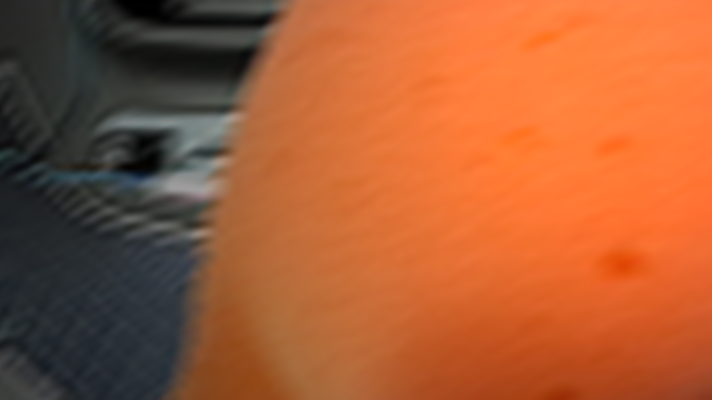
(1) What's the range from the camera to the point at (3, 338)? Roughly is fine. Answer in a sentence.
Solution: The distance from the camera to the point at (3, 338) comes out to 97 centimetres.
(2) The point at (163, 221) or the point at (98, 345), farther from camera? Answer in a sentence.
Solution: Given the point at (163, 221) and the point at (98, 345), the farther one from the lens is the point at (98, 345).
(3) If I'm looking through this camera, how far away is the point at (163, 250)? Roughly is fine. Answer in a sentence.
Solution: The point at (163, 250) appears at a camera distance of 83 centimetres.
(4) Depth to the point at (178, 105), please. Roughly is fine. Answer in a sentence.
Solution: The point at (178, 105) is at a depth of 42 centimetres.
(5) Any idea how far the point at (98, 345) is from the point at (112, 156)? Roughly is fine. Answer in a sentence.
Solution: From the point at (98, 345) to the point at (112, 156) it is 57 centimetres.
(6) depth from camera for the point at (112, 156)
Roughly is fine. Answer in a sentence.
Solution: Measured from the camera, the point at (112, 156) is 43 centimetres away.
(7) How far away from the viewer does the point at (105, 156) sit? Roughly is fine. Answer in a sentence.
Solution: The distance from the camera to the point at (105, 156) is 43 centimetres.
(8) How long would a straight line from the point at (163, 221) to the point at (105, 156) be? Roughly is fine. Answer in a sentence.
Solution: The estimated distance from the point at (105, 156) to the point at (163, 221) is 6 centimetres.
